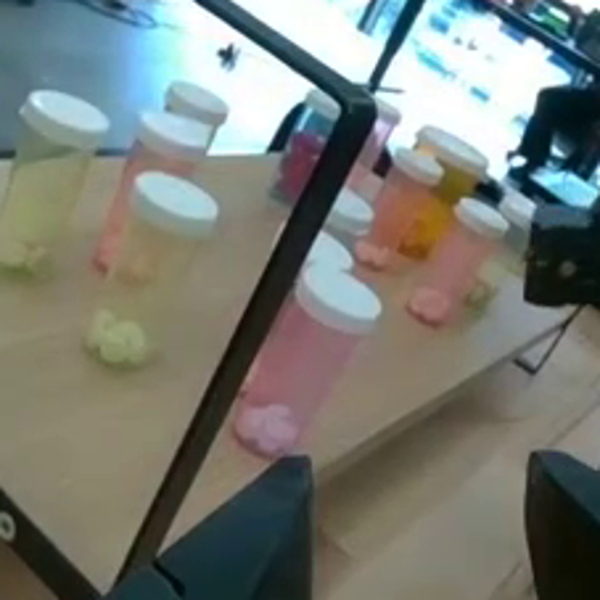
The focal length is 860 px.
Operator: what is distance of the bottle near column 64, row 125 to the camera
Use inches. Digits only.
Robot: 11.1
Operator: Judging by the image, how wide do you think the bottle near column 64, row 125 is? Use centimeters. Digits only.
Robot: 2.4
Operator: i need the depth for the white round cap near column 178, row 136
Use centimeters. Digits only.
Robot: 30.8
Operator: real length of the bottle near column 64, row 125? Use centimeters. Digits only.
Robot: 6.7
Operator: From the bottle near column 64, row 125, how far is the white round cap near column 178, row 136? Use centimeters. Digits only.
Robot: 4.2
